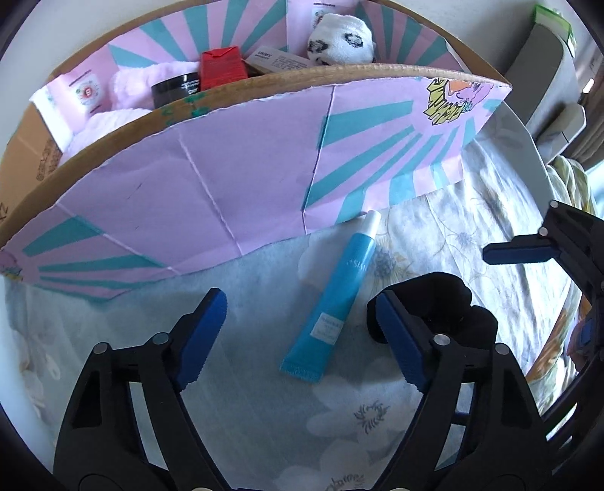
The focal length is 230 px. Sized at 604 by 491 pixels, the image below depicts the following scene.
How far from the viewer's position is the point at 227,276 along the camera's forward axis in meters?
0.136

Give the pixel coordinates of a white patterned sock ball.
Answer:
(340, 38)

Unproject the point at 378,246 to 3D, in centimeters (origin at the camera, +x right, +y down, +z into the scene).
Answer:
(5.1, 0.3, 15.0)

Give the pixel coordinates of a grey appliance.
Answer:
(547, 76)

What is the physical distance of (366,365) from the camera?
0.413ft

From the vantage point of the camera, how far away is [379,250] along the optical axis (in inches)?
5.90

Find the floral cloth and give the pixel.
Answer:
(340,412)

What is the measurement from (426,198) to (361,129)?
10.3cm

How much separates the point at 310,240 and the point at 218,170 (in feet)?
0.285

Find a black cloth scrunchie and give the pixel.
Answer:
(442, 302)

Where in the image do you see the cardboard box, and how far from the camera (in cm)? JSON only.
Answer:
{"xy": [211, 181], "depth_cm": 8.3}

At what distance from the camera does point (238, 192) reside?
9.5 centimetres

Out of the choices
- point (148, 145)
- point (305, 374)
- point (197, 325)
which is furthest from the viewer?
point (305, 374)

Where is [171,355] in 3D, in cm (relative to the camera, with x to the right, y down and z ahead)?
(-4.6, 4.0, 6.6)

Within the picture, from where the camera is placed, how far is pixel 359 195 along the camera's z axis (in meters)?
0.146

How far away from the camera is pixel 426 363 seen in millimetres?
62

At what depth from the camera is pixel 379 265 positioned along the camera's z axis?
5.77 inches

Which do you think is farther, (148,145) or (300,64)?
(300,64)

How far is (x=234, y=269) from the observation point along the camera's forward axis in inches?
5.47

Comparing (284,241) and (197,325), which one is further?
(284,241)

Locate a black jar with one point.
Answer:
[176,91]

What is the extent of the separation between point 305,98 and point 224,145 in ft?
0.104

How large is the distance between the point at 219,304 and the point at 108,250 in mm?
62
